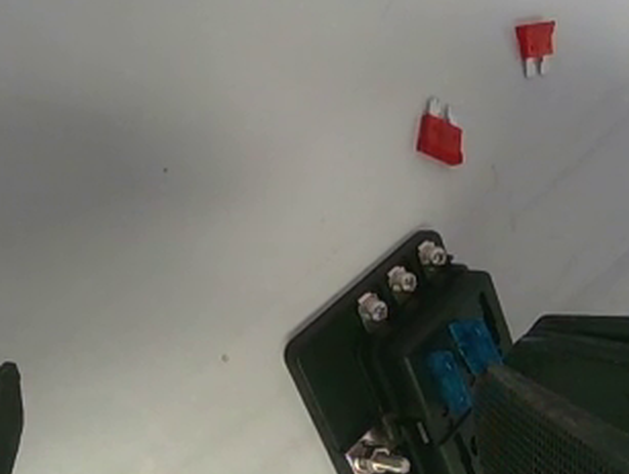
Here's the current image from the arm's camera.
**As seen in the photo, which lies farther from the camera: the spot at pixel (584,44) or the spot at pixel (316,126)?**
the spot at pixel (584,44)

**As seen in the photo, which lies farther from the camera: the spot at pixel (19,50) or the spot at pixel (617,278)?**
the spot at pixel (617,278)

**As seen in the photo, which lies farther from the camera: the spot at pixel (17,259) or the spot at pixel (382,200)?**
the spot at pixel (382,200)

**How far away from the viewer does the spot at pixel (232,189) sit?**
~21.1 cm

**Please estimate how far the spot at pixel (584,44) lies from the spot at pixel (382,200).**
~13.3 cm

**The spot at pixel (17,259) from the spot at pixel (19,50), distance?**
~4.6 cm

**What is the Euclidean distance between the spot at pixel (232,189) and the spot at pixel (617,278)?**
~20.1 cm

